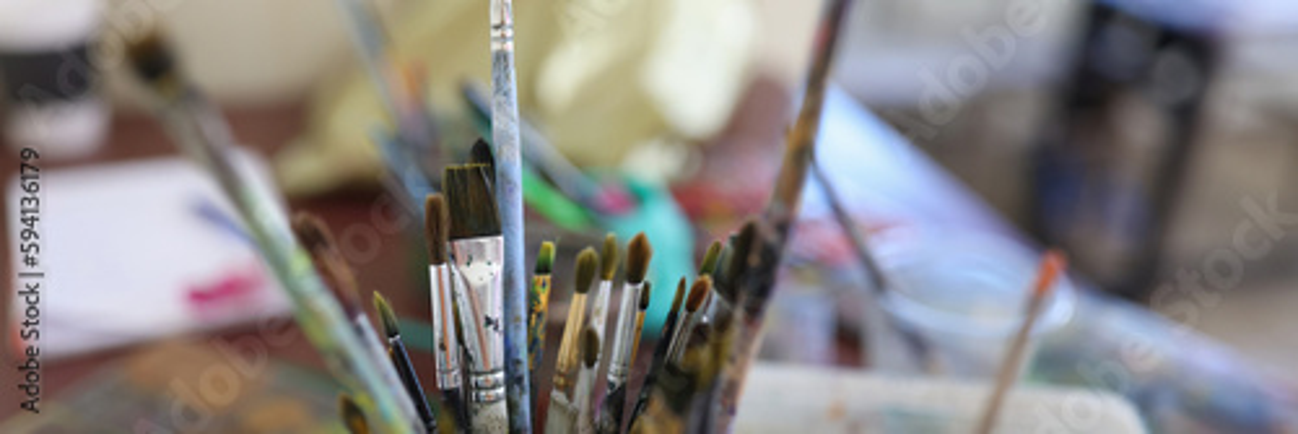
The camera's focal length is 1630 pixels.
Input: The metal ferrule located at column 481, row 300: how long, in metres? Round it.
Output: In the real world, the longest dimension of the metal ferrule located at column 481, row 300 is about 0.05 m.
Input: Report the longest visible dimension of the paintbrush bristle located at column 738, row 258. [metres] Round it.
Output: The longest measurement of the paintbrush bristle located at column 738, row 258 is around 0.03 m.
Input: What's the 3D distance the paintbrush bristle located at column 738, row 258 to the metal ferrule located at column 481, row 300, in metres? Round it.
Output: The real-world distance between the paintbrush bristle located at column 738, row 258 and the metal ferrule located at column 481, row 300 is approximately 0.09 m.
